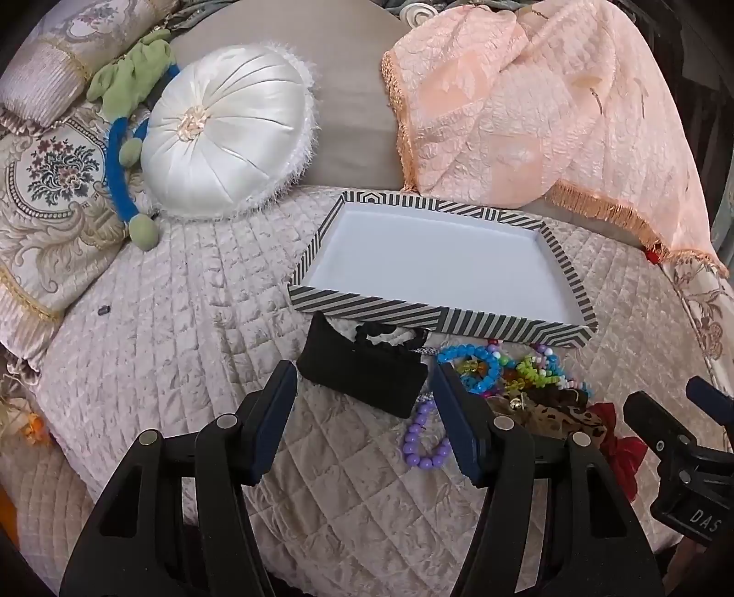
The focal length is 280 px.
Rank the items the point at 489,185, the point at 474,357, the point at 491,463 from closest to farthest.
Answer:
the point at 491,463
the point at 474,357
the point at 489,185

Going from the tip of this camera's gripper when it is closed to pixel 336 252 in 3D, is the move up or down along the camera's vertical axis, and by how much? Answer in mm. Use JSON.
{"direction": "up", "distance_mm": 97}

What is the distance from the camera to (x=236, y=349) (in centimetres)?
25.7

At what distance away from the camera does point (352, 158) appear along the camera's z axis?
1.714 feet

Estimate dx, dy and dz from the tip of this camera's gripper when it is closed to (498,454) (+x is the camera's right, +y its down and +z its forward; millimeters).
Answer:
(38, 8, -66)

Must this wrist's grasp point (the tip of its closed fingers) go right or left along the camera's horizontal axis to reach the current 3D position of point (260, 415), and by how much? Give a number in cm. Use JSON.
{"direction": "left", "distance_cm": 3.2}

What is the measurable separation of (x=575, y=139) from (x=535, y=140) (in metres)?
0.08

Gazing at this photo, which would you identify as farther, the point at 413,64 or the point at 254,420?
the point at 413,64

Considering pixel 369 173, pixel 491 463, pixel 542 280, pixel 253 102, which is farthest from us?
pixel 369 173

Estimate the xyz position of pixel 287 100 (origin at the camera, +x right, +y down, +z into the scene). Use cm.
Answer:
(-12.4, -33.0, 36.9)

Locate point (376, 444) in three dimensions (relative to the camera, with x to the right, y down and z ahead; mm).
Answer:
(10, 108, 195)

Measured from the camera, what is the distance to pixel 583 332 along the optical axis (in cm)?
22.5

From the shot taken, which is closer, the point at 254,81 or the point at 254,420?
the point at 254,420

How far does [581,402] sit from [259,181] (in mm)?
506

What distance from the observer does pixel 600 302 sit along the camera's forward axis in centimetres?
30.3

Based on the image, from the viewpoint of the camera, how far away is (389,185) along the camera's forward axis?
53.7 cm

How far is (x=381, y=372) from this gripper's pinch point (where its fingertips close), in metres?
0.08

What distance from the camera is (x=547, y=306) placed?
0.964 ft

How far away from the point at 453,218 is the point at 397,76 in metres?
0.29

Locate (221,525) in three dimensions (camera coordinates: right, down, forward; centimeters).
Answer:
(-3.0, 4.8, 4.0)

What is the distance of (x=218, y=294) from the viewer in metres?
0.31

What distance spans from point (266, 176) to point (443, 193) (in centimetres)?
31.4

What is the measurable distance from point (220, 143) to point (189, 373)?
1.182ft

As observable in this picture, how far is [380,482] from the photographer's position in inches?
6.84

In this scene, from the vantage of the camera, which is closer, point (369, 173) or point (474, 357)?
point (474, 357)

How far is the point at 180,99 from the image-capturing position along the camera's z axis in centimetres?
34.6

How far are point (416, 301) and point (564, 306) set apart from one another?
0.646 feet
